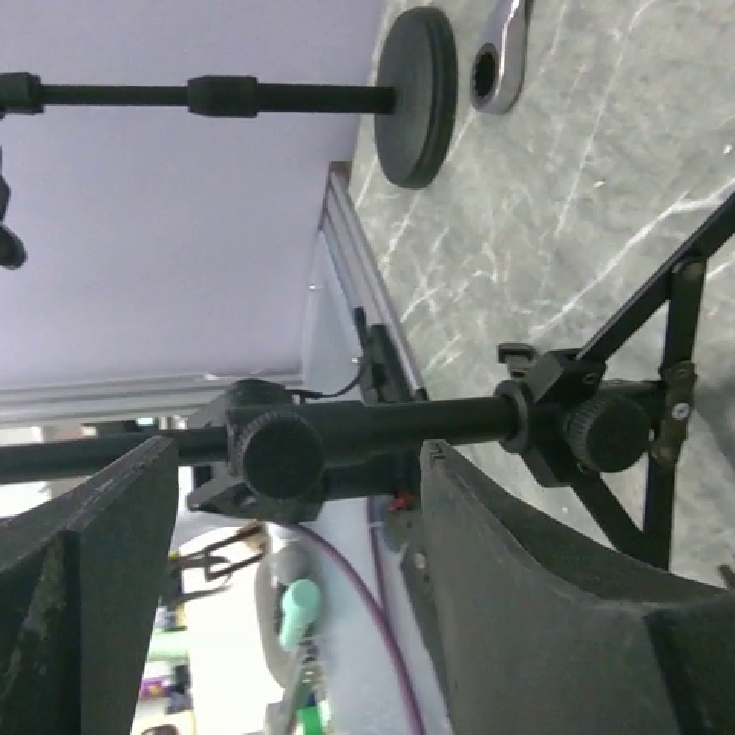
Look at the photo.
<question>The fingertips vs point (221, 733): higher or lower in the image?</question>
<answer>Higher.</answer>
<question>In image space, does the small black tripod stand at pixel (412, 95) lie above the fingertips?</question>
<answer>Yes.</answer>
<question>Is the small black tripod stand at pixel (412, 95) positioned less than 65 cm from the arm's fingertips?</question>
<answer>Yes.</answer>
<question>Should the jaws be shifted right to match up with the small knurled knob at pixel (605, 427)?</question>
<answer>Yes.</answer>
